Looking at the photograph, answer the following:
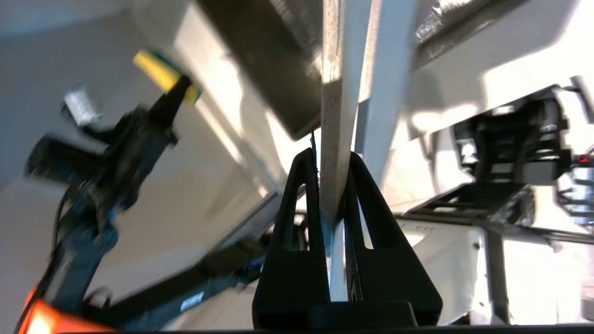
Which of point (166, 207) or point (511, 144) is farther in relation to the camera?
point (511, 144)

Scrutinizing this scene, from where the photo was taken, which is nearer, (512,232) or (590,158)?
(512,232)

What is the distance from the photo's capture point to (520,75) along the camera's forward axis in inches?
14.45

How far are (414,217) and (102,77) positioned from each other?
32.56 inches

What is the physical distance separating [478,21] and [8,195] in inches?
32.71

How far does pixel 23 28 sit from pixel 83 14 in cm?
11.3

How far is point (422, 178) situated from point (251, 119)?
2.896 ft

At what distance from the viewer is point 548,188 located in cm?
105.8

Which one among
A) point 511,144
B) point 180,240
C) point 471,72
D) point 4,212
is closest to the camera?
point 471,72

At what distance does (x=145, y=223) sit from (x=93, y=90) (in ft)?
1.177

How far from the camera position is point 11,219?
0.542 meters

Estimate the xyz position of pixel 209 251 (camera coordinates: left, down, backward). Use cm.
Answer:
(23.3, 22.2, -77.5)

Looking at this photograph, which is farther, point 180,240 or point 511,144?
point 511,144

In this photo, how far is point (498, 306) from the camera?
0.440m

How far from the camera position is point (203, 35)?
29.15 inches

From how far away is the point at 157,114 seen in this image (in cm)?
40.6

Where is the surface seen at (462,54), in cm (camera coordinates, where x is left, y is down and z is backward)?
(-22.2, -15.1, -39.7)

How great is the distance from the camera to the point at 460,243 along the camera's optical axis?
1.478 ft

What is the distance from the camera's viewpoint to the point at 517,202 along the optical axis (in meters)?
0.738

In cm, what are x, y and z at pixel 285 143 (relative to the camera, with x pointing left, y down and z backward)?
(3.1, -5.8, -72.6)

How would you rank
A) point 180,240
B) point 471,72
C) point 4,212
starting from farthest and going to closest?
point 180,240 → point 4,212 → point 471,72

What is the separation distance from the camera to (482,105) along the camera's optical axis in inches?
16.11

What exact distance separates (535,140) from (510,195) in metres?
0.424
